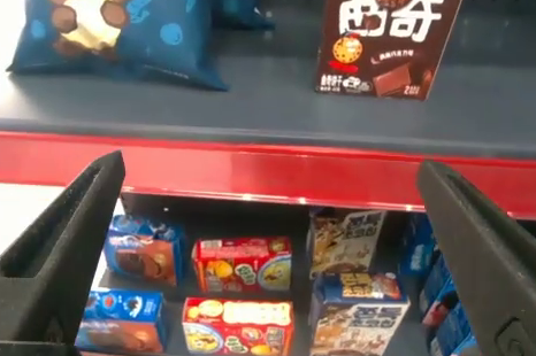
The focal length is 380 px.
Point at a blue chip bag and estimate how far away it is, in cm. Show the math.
Pixel: (119, 28)
Edge pixels: (26, 19), (209, 33)
Size in pixels = sqrt((209 - 26)**2 + (33 - 19)**2) = 184 px
True size ~ 14.1 cm
Distance = focal length * true size / size in pixels = 380 * 14.1 / 184 = 29.1 cm
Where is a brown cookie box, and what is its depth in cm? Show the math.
Pixel: (390, 14)
Edge pixels: (323, 30), (447, 39)
Size in pixels = sqrt((447 - 323)**2 + (39 - 30)**2) = 124 px
True size ~ 8.8 cm
Distance = focal length * true size / size in pixels = 380 * 8.8 / 124 = 27.0 cm
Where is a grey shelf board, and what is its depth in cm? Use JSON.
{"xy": [514, 106], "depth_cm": 29.9}
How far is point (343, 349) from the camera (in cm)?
50.8
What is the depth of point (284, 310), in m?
0.50
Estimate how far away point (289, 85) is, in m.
0.32
